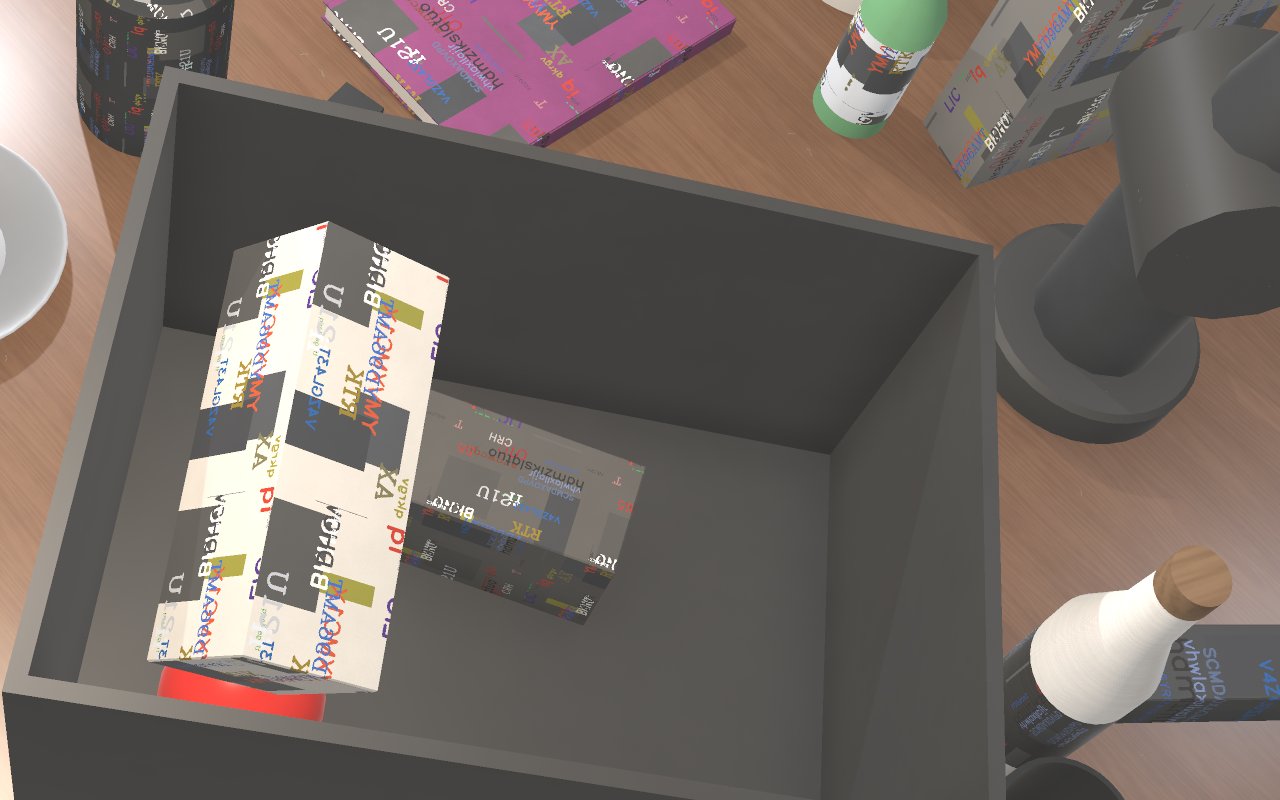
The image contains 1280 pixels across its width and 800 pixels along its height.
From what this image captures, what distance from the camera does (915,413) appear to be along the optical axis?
0.963 meters

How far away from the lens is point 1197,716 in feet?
3.502

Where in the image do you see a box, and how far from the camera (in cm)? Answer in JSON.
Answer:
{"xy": [302, 466], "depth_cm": 80.8}

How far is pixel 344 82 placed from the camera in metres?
1.142

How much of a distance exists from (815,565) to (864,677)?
4.38 inches

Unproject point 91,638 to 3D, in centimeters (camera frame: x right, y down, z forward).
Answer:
(-27.3, 11.9, 93.8)

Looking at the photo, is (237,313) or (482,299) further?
(482,299)

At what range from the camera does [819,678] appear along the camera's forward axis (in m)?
1.028

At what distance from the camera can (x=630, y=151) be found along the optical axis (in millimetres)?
1172

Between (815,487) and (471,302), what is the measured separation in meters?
0.237

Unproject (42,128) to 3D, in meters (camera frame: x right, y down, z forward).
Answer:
(-0.340, -0.155, 1.074)

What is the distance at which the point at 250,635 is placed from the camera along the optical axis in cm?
77.8

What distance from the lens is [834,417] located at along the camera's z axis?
106.1cm

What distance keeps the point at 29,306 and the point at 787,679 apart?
1.484 feet

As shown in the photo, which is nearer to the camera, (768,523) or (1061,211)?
(768,523)

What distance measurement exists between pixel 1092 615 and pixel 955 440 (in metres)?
0.106

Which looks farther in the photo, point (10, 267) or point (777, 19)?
point (777, 19)

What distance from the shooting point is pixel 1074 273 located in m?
1.101
